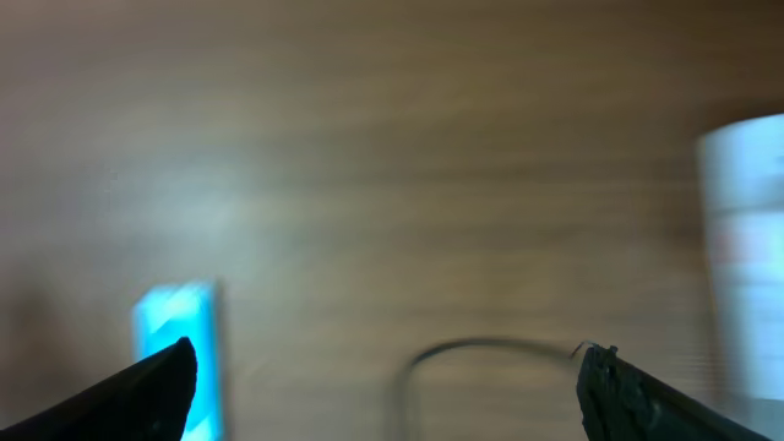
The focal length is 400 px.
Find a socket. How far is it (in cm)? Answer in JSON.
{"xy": [741, 245], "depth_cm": 23.9}
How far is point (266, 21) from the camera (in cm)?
35.0
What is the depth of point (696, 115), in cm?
28.3
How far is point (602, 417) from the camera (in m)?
0.085
